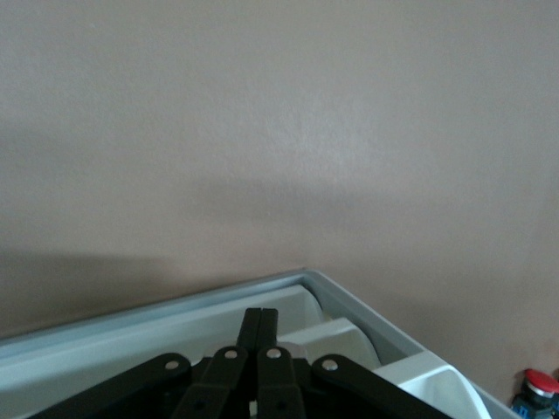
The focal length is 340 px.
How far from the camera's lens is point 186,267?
0.248 m

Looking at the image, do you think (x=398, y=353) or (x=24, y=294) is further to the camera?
(x=24, y=294)

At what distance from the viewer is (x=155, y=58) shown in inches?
8.43

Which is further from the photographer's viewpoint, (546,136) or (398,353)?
(546,136)

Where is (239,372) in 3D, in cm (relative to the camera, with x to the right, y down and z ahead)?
(-1.4, 5.1, 10.8)

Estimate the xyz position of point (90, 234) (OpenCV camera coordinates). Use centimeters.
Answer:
(-12.5, 1.4, 21.9)

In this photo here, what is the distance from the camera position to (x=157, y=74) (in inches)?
8.52

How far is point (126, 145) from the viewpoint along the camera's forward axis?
0.713 ft

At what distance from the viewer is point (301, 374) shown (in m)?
0.113

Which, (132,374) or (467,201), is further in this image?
(467,201)

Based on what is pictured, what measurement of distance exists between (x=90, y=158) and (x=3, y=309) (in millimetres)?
108

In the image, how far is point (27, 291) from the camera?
212 mm

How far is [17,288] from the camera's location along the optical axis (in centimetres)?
21.0

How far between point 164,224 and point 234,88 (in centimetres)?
10.7

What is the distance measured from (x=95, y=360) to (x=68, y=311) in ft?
0.134

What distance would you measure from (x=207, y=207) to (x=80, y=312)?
0.110 m

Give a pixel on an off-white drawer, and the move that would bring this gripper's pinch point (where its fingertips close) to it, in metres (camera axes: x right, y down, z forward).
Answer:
(175, 327), offset (-0.062, 0.015, 0.064)

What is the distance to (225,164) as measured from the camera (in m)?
0.244
